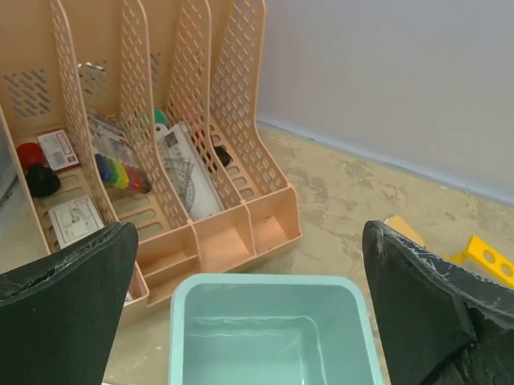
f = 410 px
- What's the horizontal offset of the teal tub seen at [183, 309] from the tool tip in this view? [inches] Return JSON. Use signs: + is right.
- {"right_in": -3.0}
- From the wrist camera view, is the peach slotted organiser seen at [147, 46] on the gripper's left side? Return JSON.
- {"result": true}
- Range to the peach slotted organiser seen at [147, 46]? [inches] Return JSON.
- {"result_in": 18.1}
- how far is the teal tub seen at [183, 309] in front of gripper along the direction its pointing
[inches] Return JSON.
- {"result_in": 3.1}
